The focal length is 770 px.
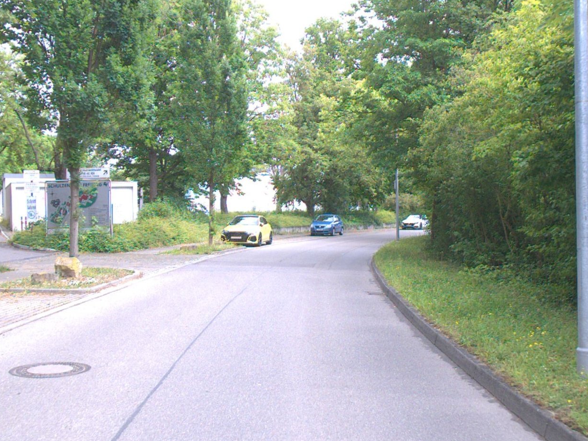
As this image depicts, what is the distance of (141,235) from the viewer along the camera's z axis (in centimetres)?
3266

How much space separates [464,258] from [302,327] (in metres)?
12.2

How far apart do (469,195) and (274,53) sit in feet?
116

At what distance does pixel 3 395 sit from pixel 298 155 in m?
45.5

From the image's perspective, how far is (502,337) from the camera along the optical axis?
8.37 m

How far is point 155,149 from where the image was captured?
4241cm

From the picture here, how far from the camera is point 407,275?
56.9 ft

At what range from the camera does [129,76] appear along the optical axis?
16604 millimetres

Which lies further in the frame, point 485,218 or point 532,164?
point 485,218

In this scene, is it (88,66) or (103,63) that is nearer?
(88,66)

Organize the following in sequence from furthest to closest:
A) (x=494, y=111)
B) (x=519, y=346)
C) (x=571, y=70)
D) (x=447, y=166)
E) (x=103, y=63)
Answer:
(x=447, y=166) > (x=103, y=63) > (x=494, y=111) > (x=571, y=70) > (x=519, y=346)

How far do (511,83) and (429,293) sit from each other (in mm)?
3465

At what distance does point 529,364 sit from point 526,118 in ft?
18.7

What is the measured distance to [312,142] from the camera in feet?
194

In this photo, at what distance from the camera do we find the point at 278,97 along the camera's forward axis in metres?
51.0

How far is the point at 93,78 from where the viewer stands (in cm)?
1617

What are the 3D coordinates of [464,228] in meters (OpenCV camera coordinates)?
(4.36, 0.19, 19.71)

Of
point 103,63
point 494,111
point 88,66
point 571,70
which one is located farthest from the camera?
point 103,63

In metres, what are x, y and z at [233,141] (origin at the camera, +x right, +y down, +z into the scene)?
(-2.51, -3.14, 31.75)

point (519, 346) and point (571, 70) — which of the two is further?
point (571, 70)

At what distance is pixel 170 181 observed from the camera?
4680 cm

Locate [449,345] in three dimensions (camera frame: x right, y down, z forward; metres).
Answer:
(1.81, 1.38, 8.95)

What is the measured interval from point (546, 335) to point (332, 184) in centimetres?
6426
